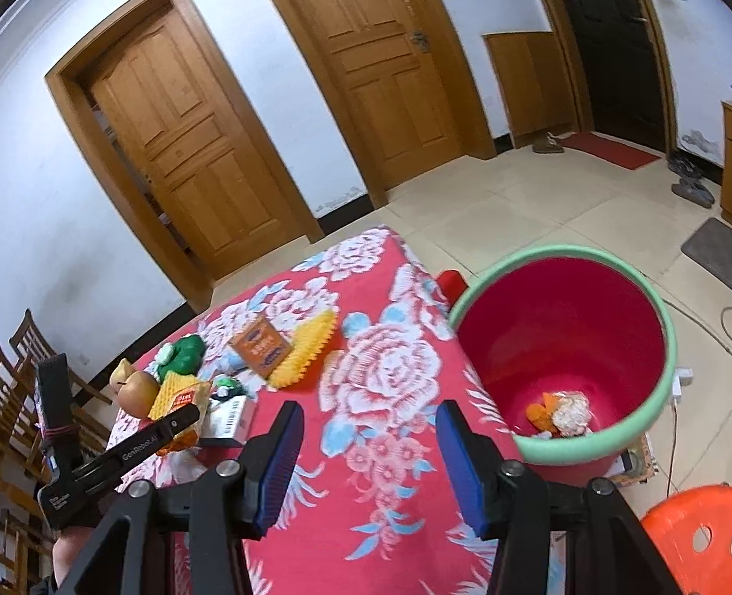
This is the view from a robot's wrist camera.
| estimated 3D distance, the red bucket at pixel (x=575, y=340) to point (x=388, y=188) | 196 cm |
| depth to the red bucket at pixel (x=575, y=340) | 37 cm |
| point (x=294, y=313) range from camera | 40 cm |
